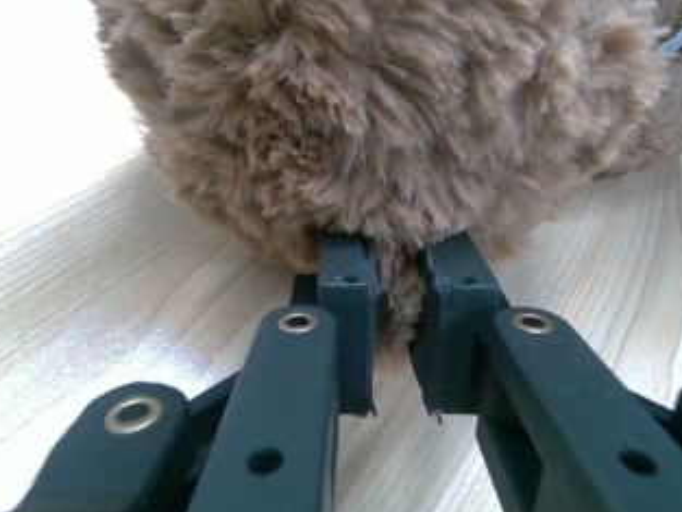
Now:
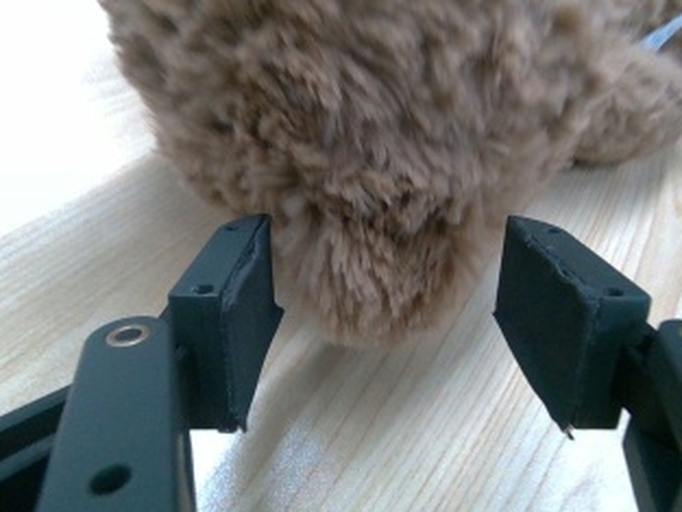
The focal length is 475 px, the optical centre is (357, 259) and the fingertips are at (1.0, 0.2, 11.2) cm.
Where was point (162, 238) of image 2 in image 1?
[141, 247]
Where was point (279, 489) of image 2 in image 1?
out of view
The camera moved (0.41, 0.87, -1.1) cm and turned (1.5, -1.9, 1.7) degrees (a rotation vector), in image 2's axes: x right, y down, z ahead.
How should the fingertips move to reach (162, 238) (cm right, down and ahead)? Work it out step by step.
In image 1: (141, 247)
Lens distortion: small
With the camera's turn undone = (141, 247) rotated by (-1.5, 1.9, -1.7) degrees = (160, 266)
Shift in y = 266 − 238 = 28 px
Pixels from centre = 266 − 259 = 7 px
Depth = (focal length × move down − pixels from centre × move ahead) / shift = (475 × 0.87 − 7 × (-1.1)) / 28 = (413.25 − (-7.7)) / 28 = 420.95 / 28 = 15.0 cm
Right of the camera = (x − centre x) × depth / focal length = (162 − 357) × 15.0 / 475 = -6.2 cm
Down from the camera = (y − centre y) × depth / focal length = (238 − 259) × 15.0 / 475 = -0.7 cm
From the fingertips = (right, down, depth) − fingertips = (-6.2, -0.7, 15.0) − (1.0, 0.2, 11.2) = (-7.2, -0.9, 3.8) cm
Is that point where the fingertips would close? no
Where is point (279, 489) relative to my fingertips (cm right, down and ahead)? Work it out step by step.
In image 1: out of view, so can't triangulate
Estimated depth ≈ 11.8 cm
Right of the camera = (x − centre x) × depth / focal length = (279 − 357) × 11.8 / 475 = -1.9 cm
Down from the camera = (y − centre y) × depth / focal length = (489 − 259) × 11.8 / 475 = 5.7 cm
From the fingertips = (right, down, depth) − fingertips = (-1.9, 5.7, 11.8) − (1.0, 0.2, 11.2) = (-2.9, 5.5, 0.6) cm
Is that point where the fingertips would close? no
